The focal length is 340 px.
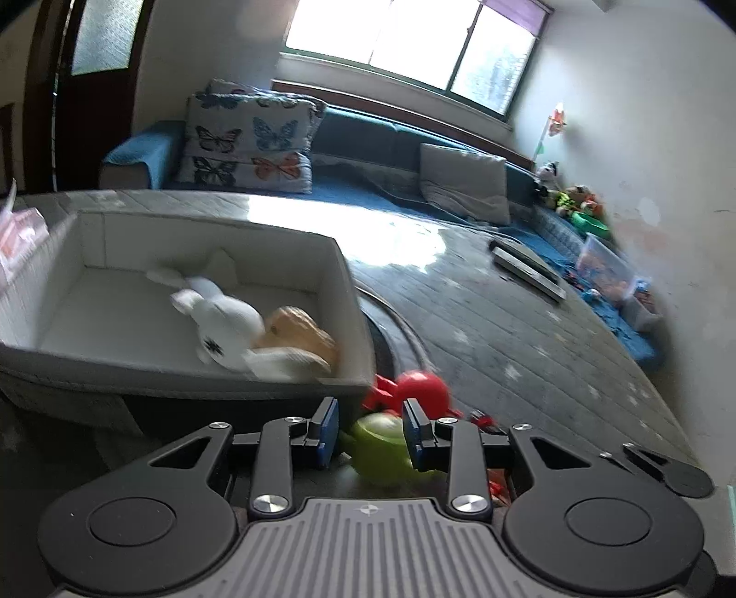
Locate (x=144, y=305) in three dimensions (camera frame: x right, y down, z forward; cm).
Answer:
(-20.9, -1.8, 26.4)

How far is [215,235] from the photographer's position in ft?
0.963

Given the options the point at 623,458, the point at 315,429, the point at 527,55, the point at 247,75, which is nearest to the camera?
the point at 315,429

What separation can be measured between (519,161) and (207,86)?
218.5 centimetres

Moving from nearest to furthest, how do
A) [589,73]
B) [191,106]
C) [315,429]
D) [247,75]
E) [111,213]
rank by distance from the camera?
[315,429] < [111,213] < [191,106] < [247,75] < [589,73]

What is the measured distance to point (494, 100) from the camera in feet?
7.657

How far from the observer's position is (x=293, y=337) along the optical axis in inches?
8.79

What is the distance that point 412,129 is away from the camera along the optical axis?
1.716 m

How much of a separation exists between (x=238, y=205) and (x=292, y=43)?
87.62 inches

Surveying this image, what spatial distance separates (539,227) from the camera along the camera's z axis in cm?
201.0

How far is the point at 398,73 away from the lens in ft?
6.799

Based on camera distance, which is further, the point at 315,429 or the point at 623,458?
the point at 623,458

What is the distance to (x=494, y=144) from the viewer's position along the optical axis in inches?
85.57

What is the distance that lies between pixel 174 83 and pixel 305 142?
840mm

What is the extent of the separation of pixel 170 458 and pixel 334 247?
0.266 meters

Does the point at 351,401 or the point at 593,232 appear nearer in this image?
the point at 351,401

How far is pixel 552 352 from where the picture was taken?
41.6 centimetres

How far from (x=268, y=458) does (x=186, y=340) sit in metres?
0.217

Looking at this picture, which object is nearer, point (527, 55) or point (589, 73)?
point (589, 73)

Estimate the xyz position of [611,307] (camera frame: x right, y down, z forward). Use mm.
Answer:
(1259, -94, 1486)

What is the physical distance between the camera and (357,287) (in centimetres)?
39.4

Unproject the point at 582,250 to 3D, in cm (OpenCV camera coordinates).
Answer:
(122.6, -43.8, 170.2)

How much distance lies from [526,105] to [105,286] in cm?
307.8
